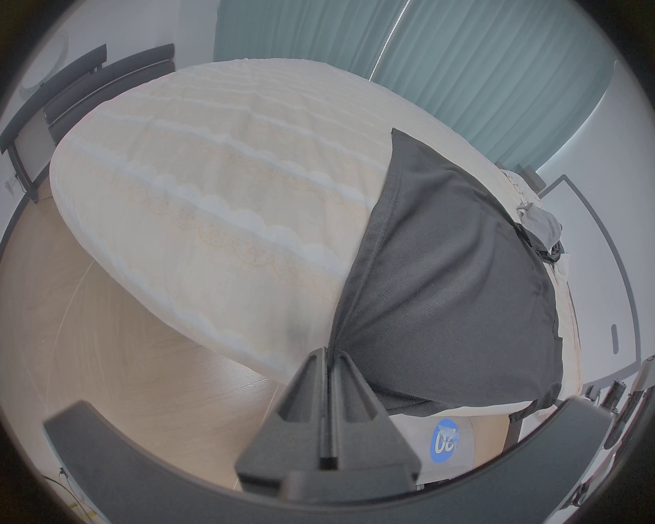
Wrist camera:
- Which is closer: pixel (284, 291), pixel (202, 141)?
- pixel (284, 291)
- Which is closer: pixel (425, 264), pixel (481, 191)?
- pixel (425, 264)
- Which is closer: pixel (176, 226), pixel (422, 175)?
- pixel (176, 226)
- Guess how far pixel (409, 150) is from the lens.
- 243 mm
- Judging from the image, how far is pixel (425, 264) from pixel (409, 150)?
- 214 mm
